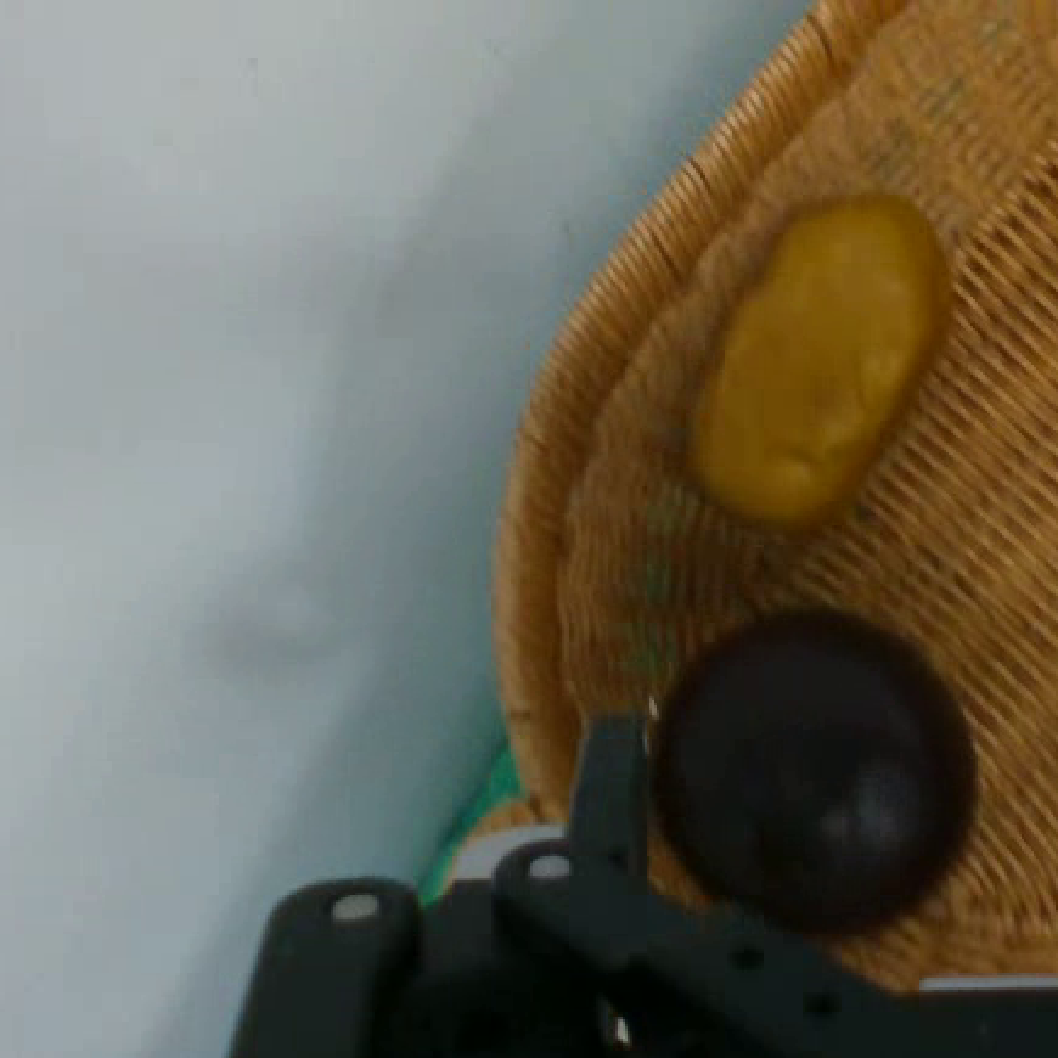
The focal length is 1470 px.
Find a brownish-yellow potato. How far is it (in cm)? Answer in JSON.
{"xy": [830, 341], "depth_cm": 36.9}
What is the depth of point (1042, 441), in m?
0.402
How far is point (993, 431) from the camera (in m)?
0.407
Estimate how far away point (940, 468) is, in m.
0.408
